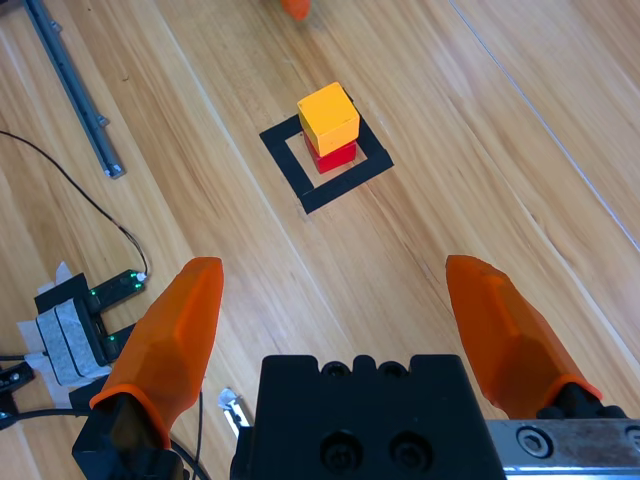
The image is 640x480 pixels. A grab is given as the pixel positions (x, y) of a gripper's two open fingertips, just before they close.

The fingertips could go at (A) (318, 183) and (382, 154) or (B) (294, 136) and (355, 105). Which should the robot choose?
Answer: B

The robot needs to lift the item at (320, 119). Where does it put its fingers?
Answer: [[297, 141], [360, 112]]

